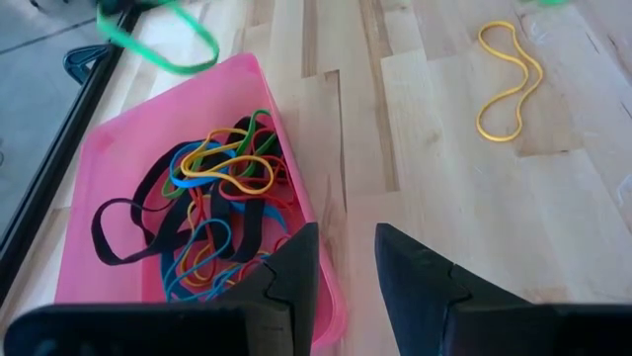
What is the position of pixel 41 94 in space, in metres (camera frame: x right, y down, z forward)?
(-2.051, -0.642, 2.343)

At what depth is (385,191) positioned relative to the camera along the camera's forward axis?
0.256 meters

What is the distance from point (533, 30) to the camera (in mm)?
289

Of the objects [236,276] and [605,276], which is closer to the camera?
[605,276]

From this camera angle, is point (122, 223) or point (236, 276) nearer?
point (236, 276)

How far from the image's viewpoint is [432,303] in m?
0.064

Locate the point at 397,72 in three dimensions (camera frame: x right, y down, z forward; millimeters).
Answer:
(78, -107, 315)

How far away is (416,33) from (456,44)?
4.6 cm

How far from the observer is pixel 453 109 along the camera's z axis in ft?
0.898

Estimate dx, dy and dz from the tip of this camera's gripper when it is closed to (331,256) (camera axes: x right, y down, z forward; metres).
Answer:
(-0.001, 0.038, 0.134)

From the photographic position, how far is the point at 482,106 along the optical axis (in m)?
0.267

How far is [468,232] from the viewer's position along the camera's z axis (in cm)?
22.1

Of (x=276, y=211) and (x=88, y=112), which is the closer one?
(x=276, y=211)

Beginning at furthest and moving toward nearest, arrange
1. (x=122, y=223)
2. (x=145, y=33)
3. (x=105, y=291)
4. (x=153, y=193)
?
(x=145, y=33), (x=153, y=193), (x=122, y=223), (x=105, y=291)

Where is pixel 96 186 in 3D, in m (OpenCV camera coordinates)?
(-0.204, 0.005, 0.290)

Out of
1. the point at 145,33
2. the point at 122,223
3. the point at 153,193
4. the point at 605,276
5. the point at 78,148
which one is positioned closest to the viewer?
the point at 605,276

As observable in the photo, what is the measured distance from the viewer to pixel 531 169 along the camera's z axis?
22.9 centimetres

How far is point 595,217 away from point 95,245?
0.362m

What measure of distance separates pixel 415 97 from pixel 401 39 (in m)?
0.085

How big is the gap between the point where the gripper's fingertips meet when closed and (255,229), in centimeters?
15.1

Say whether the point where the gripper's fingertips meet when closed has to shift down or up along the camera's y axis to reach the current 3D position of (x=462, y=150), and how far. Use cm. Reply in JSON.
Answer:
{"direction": "up", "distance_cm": 4.3}

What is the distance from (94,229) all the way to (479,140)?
0.319 m

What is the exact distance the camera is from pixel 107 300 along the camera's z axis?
9.72 inches

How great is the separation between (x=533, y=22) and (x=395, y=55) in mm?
127

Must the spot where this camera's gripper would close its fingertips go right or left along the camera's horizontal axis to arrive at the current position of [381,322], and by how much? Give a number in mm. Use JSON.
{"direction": "right", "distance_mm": 31}

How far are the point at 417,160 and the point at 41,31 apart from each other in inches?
159.66

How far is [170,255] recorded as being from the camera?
10.38 inches
